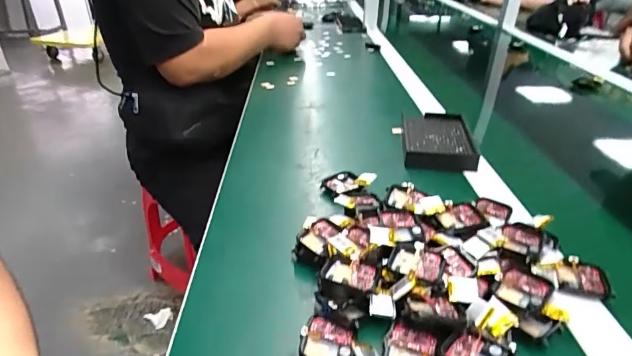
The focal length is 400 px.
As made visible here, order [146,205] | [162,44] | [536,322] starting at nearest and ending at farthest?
[536,322] < [162,44] < [146,205]

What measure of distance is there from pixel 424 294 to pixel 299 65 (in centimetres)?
73.8

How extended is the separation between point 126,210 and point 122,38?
1.008 meters

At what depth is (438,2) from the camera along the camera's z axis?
209.5 centimetres

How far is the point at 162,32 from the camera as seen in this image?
0.722 m

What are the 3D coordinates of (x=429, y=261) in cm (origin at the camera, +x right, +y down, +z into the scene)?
(9.2, 6.8, 32.8)

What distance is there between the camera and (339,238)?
0.342 metres

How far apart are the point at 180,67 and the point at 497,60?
101.3 centimetres

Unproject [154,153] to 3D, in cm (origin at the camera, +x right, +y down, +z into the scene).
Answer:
(-35.3, -5.3, 88.0)

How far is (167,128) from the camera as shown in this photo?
0.849 meters

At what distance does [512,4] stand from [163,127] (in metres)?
1.147

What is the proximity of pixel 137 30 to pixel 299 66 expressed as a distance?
0.351m

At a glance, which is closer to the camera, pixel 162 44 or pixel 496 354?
pixel 496 354

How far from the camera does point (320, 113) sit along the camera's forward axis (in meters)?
0.677

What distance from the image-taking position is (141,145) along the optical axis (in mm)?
876

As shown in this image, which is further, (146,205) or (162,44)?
(146,205)

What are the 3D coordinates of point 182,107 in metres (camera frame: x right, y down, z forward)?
(-0.281, -0.149, 0.848)

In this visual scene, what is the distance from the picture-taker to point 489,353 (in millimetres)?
271

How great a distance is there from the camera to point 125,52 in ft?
2.738

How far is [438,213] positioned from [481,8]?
5.799ft

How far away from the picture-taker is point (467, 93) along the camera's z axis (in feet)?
5.183

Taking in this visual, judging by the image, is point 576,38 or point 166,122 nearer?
point 166,122

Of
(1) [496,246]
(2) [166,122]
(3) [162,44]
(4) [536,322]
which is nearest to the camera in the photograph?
(4) [536,322]
